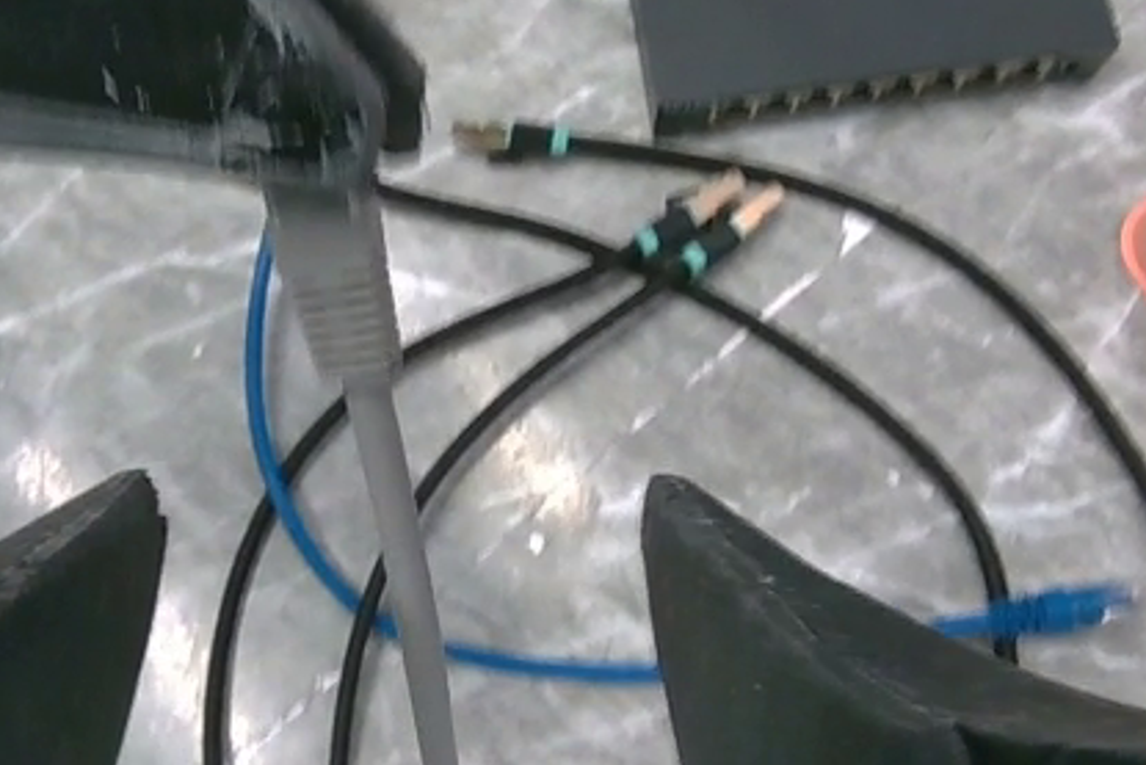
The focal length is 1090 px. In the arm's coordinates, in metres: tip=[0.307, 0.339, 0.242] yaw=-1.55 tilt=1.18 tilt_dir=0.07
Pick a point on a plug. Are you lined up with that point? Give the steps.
Plug: at (324, 272)
Spot straight below the gripper: (510, 624)
Error right in the picture ~ -0.006 m
Error up in the picture ~ 0.025 m
Picture right, in the arm's axes = (cos(yaw), sin(yaw)) = (cos(-1.55), sin(-1.55)) = (0.021, -1.000)
Picture up, in the arm's axes = (-sin(yaw), cos(yaw)) = (1.000, 0.021)
Move = error right * picture right + error up * picture up = -0.006 * (0.021, -1.000) + 0.025 * (1.000, 0.021) = (0.025, 0.007) m
Goal = tip + move = (0.307, 0.339) + (0.025, 0.007) = (0.332, 0.346) m
Distance to move = sqrt(0.025**2 + 0.007**2) = 0.026 m
Lined up (within 0.02 m)? 0.026 >= 0.02, so no
